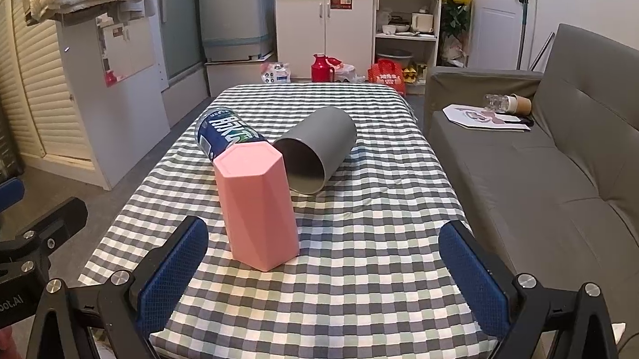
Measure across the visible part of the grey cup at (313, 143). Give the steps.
Physical span ~ 6.5 cm
Endpoints: (297, 124), (335, 171)
Span in pixels = sqrt((335 - 297)**2 + (171 - 124)**2) = 60 px
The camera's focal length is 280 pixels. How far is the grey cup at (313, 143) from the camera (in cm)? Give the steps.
Depth = focal length * physical span / span in pixels = 280 * 6.5 / 60 = 30.3 cm
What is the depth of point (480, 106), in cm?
102.9
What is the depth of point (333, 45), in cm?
189.7
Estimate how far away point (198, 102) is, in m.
1.928
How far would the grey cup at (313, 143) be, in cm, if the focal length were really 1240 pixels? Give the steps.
Depth = focal length * physical span / span in pixels = 1240 * 6.5 / 60 = 134.3 cm
